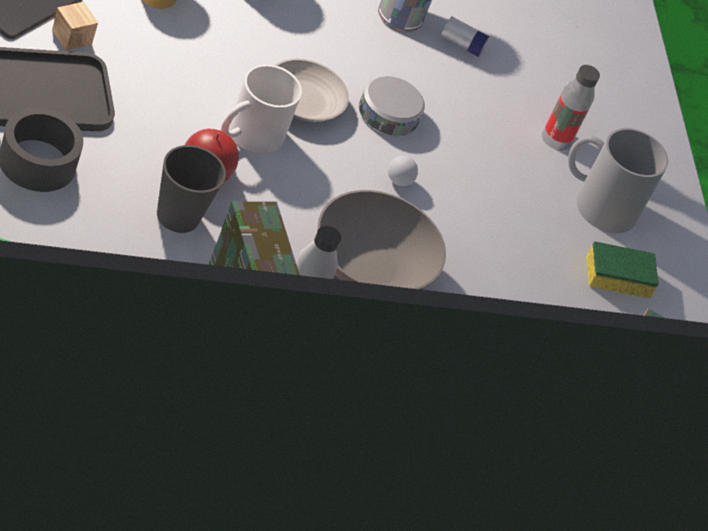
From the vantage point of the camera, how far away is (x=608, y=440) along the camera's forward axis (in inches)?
98.34

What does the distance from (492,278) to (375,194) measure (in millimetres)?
187

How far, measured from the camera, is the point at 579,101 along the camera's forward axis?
3.180m

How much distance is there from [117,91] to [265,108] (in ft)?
0.676

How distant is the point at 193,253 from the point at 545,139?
58.1cm

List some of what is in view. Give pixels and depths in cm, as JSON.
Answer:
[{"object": "can", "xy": [391, 105], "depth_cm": 315.6}, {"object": "ball", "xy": [403, 171], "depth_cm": 308.3}]

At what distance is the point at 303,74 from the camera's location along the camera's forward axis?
318.4cm

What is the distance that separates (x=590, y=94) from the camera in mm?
3179

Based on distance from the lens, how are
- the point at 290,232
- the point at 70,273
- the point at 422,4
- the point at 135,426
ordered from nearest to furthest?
the point at 70,273 → the point at 135,426 → the point at 290,232 → the point at 422,4

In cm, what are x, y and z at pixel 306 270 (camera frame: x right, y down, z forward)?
(-5.6, 0.6, 281.5)

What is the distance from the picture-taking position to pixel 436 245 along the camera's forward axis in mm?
3003

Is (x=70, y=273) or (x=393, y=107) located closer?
(x=70, y=273)

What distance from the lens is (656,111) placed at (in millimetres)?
3358

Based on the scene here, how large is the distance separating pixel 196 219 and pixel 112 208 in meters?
0.105

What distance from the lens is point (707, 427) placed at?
2498 mm

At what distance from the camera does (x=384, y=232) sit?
303.2 centimetres

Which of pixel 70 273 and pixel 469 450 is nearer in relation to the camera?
pixel 70 273

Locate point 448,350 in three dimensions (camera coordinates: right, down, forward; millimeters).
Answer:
(94, 84, 2355)
